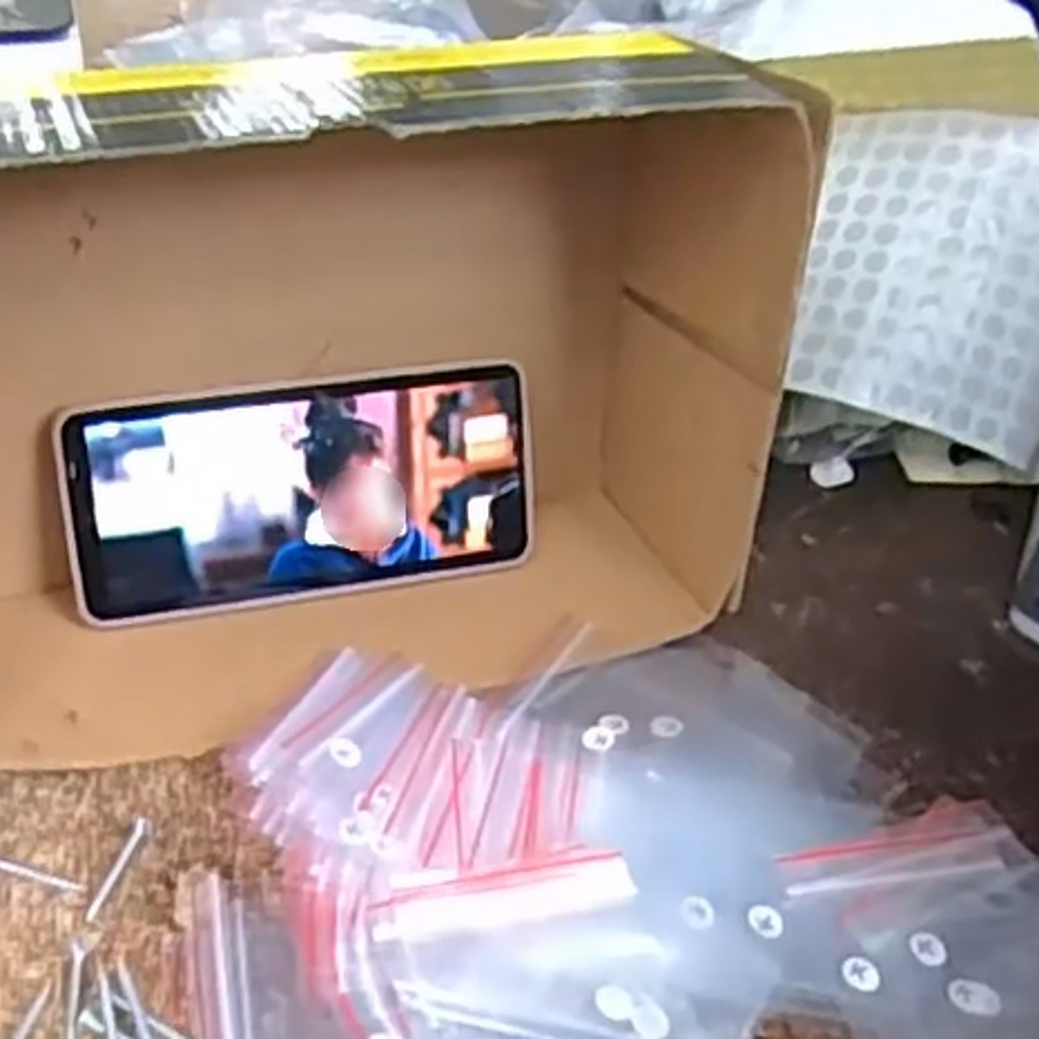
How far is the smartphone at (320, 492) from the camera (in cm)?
45.7
